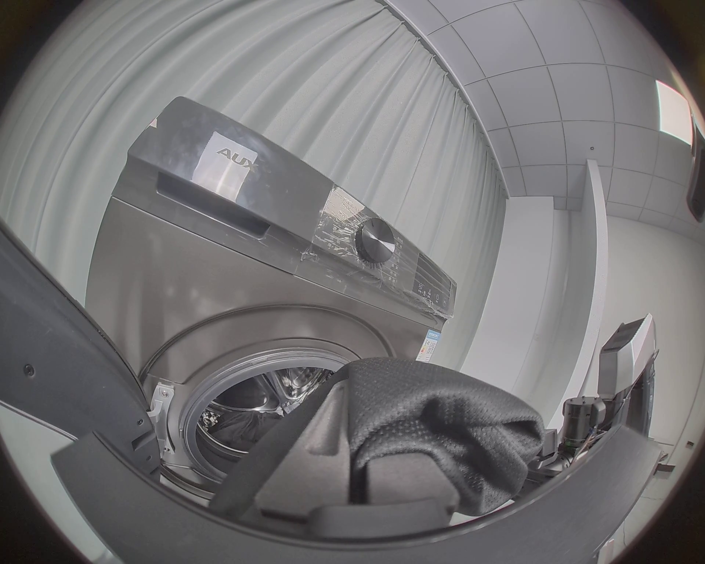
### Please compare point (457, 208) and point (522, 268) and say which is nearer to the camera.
point (457, 208)

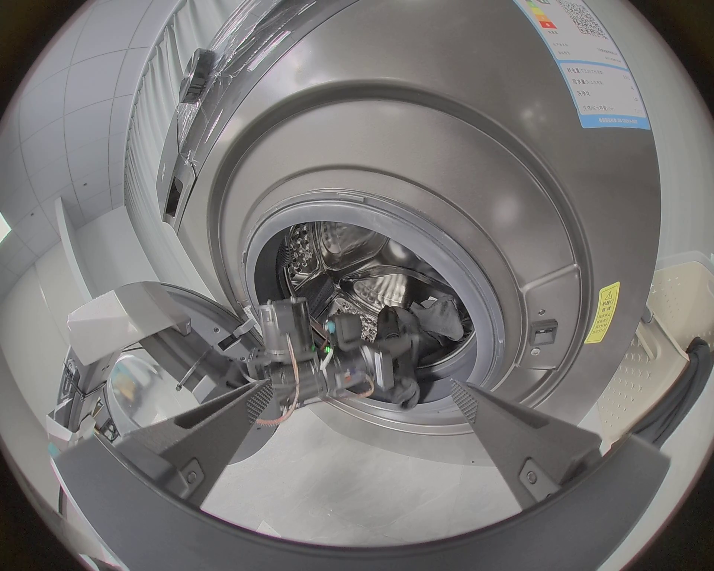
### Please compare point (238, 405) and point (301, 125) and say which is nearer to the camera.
point (238, 405)

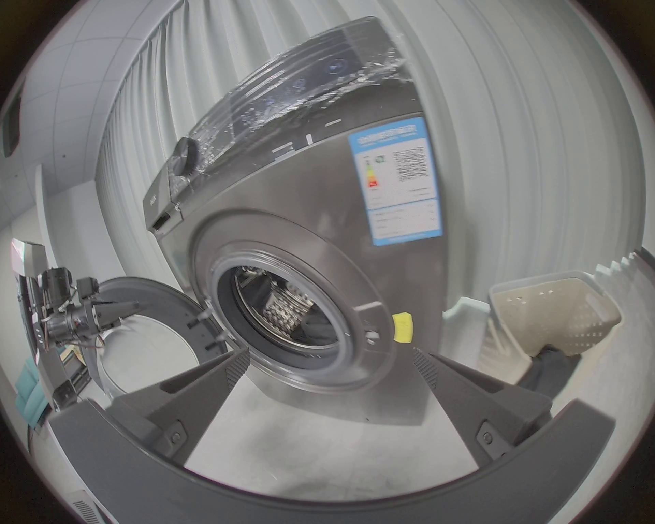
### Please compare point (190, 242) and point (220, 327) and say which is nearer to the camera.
point (190, 242)

